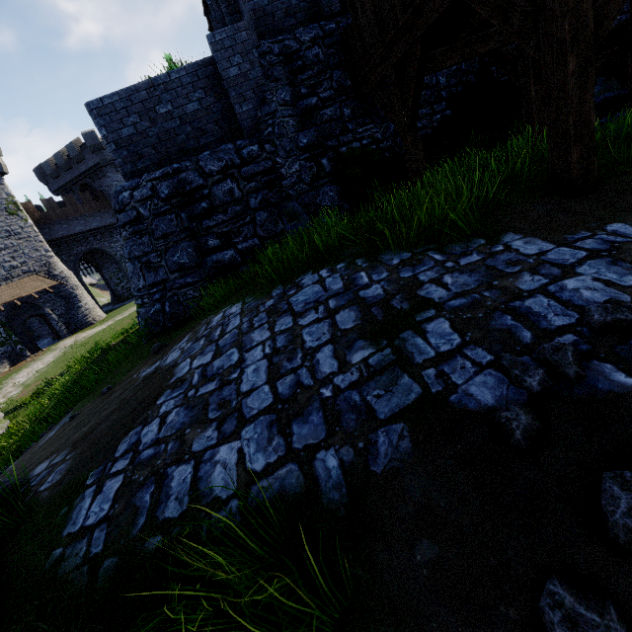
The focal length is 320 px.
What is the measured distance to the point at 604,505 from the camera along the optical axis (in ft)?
4.16

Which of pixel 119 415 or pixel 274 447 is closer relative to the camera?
pixel 274 447

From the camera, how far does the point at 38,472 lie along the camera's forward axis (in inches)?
133

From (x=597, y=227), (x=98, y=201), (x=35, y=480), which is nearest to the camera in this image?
(x=597, y=227)

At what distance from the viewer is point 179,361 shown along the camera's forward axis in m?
3.96

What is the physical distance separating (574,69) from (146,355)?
7496mm

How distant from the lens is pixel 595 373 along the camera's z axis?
170 cm

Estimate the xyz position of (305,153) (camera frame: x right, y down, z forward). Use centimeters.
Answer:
(-27, -420, 818)

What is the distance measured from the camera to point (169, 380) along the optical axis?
11.7 ft

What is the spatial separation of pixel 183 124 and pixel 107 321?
85.6 feet

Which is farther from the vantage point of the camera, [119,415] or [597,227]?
[119,415]

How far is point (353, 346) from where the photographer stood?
263 centimetres

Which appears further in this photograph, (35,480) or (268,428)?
(35,480)

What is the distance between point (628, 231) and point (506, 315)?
1490 millimetres

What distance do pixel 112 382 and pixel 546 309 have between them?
6960 mm

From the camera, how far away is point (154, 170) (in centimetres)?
812

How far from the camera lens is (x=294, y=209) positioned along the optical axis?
759 cm

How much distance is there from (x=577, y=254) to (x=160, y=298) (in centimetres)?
791

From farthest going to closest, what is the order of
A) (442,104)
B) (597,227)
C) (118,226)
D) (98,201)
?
1. (98,201)
2. (442,104)
3. (118,226)
4. (597,227)

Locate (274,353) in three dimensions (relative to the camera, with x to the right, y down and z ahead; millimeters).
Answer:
(-399, 352, 3002)

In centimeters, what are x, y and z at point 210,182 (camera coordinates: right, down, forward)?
(-263, -335, 791)

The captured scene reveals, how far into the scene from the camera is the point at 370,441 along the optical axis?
1.94 meters

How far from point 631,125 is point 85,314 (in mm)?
36019
